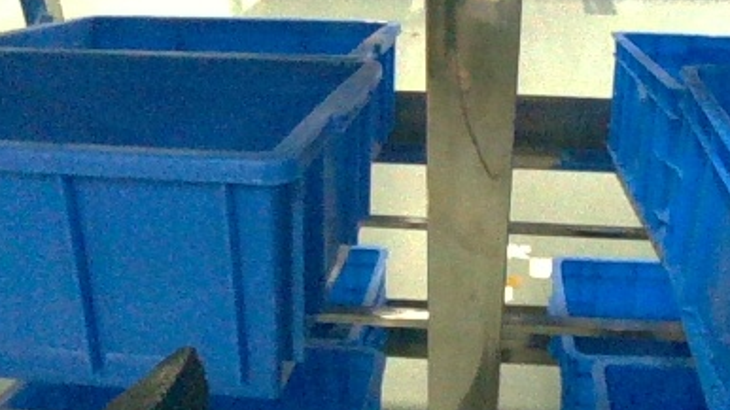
Q1. Give me the fingertip distance to the blue box at column 65, row 218. A rough figure will do.
A1. 416mm.

